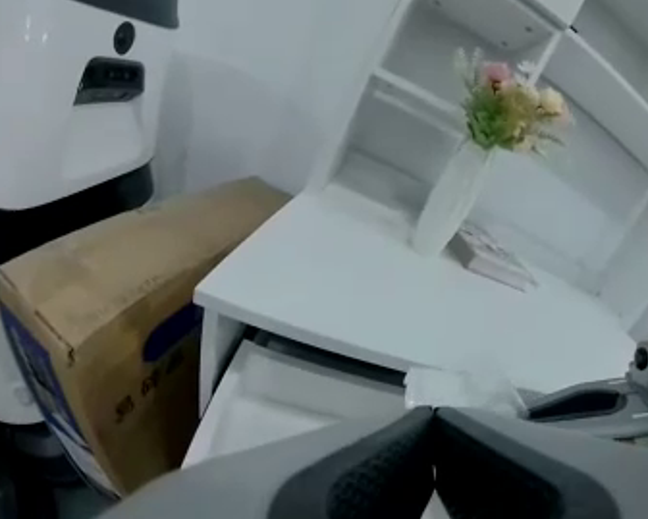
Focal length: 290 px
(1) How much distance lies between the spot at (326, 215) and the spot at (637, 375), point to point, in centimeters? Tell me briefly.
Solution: ~47.5 cm
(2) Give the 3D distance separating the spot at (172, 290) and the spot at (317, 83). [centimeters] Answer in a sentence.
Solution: It's about 62.4 cm.
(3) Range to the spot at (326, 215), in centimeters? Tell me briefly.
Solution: Roughly 50.9 cm from the viewpoint.
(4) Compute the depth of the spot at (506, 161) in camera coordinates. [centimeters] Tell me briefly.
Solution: Somewhere near 70.2 cm.
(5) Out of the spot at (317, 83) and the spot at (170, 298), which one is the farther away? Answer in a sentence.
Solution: The spot at (317, 83) is the more distant one.
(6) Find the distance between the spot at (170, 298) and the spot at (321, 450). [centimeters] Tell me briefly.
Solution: Approximately 38.3 cm.
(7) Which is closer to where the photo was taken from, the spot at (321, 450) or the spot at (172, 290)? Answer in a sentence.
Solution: The spot at (321, 450) is the nearer one.
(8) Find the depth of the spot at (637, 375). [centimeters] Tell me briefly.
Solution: Around 12.3 cm.
